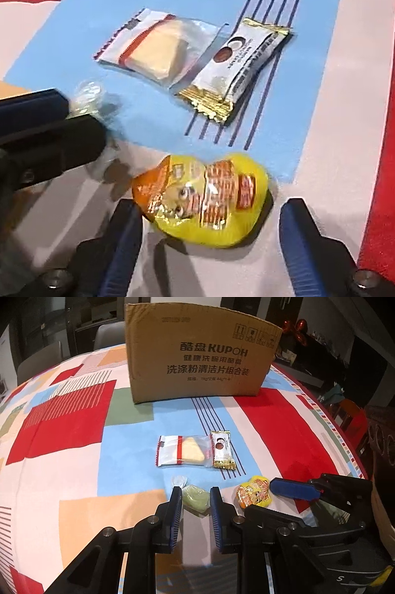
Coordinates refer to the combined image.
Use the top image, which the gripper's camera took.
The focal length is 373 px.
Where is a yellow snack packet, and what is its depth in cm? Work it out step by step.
Location: (203, 200)
Endpoints: (200, 160), (201, 245)
Size in the image = sqrt((201 - 200)^2 + (245 - 160)^2) = 85 px
Real size ≈ 2.9 cm
Distance from the camera = focal length * real size / size in the image = 373 * 2.9 / 85 = 12.7 cm
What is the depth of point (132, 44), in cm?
17.9
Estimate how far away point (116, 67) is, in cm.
18.9
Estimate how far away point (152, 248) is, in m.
0.13
